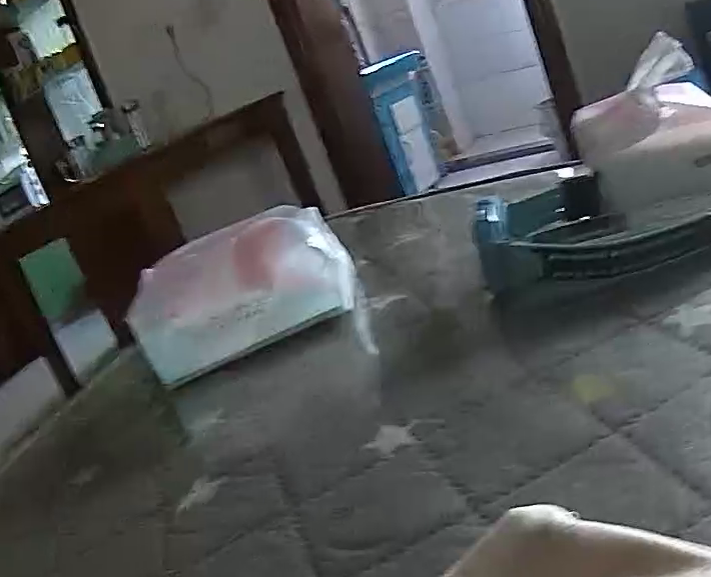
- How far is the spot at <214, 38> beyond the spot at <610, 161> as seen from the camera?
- It's 2.11 m deeper.
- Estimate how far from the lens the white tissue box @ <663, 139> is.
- I'd say 0.37 m.
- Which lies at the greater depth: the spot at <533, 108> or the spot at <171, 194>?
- The spot at <533, 108> is deeper.
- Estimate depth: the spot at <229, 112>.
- It's roughly 2.32 m from the lens.
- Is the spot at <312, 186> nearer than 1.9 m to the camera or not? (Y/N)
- N.
